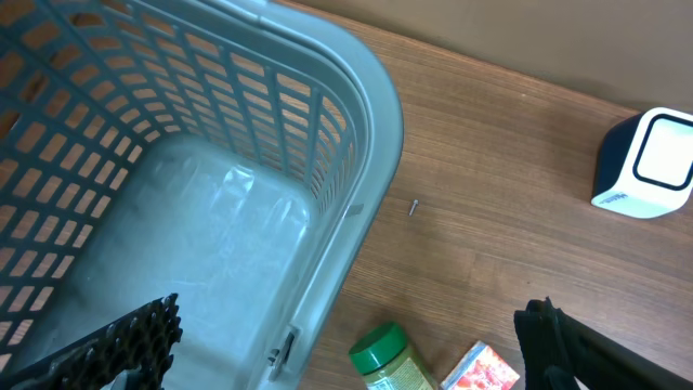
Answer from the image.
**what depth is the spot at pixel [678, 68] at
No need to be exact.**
Looks like 44 centimeters.

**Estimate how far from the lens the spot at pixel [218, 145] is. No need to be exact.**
About 43 centimeters from the camera.

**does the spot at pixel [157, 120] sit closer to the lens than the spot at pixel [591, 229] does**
Yes.

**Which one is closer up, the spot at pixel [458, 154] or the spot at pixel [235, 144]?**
I'd say the spot at pixel [235, 144].

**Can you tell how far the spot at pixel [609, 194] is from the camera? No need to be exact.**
Around 45 centimeters.

